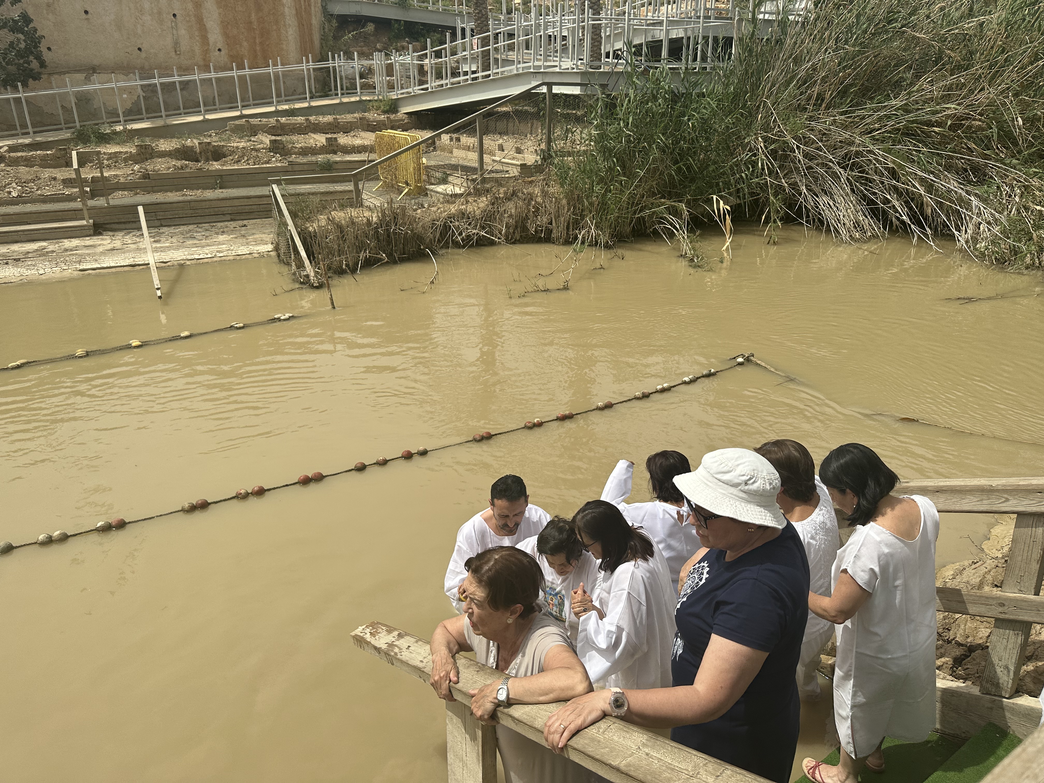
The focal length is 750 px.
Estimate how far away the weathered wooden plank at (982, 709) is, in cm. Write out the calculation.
Endpoints: (936, 704), (1038, 725)
Physical span ≈ 36.0 cm
Apparent span = √((1038 - 936)² + (725 - 704)²) = 104 px
Depth = focal length · physical span / apparent span = 750 · 36.0 / 104 = 259.6 cm
